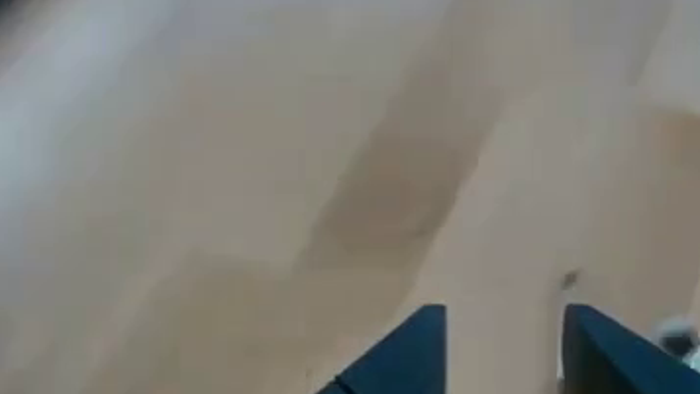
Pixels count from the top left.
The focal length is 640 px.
Prompt: Tell me by how much the point at (448,136) is farther from the camera than the point at (695,351). In inches, please. Roughly is fine.
Response: Depth difference is 3 inches.

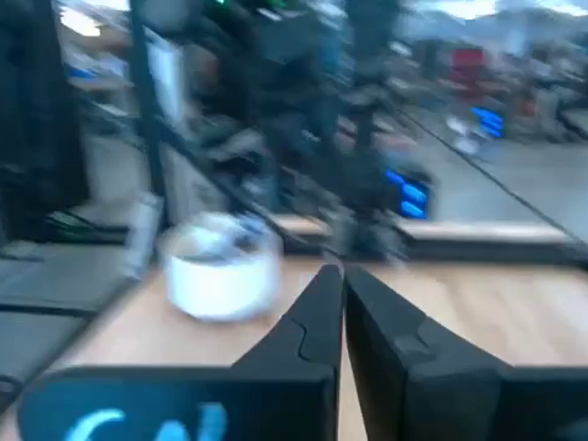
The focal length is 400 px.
Prompt: Tell me by how much the point at (177,360) is farther from the camera than the point at (408,317). In inches, please. Roughly is fine.
Response: Depth difference is 15 inches.

